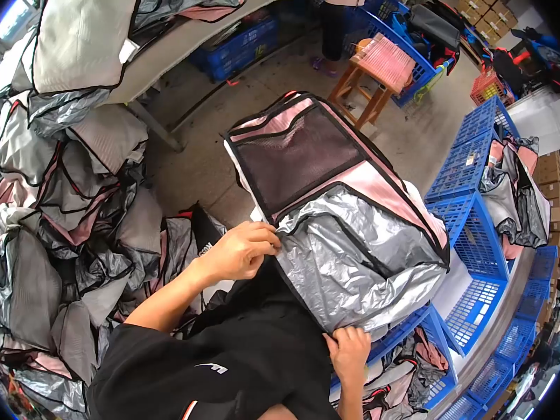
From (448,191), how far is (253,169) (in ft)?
3.941

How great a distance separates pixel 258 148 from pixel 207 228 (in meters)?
0.781

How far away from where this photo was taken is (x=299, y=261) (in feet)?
1.370

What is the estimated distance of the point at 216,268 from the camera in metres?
0.346

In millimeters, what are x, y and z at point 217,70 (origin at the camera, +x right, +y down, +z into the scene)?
(-396, -897, 1123)

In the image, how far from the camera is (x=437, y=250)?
416 millimetres

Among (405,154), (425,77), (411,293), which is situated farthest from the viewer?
(405,154)

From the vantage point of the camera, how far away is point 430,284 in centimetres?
36.4

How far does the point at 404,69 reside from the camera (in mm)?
641

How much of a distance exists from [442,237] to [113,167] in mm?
1019

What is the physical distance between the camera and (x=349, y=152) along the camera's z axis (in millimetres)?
412

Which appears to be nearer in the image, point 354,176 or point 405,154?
point 354,176

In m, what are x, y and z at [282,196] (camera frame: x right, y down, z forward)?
(0.005, -0.026, 0.421)

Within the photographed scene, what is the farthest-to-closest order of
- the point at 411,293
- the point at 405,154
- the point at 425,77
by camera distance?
the point at 405,154 > the point at 425,77 > the point at 411,293

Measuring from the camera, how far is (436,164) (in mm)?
1222

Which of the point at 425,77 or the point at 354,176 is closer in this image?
the point at 354,176

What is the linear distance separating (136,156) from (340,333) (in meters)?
0.837

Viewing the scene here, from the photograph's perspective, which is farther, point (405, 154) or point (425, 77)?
point (405, 154)

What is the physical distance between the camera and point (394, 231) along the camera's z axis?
1.281ft

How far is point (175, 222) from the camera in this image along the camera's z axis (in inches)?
39.43

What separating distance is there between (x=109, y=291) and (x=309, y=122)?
92.2 centimetres

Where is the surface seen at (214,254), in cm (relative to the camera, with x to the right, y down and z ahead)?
(-11.5, 7.9, 35.9)

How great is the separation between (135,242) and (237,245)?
26.56 inches
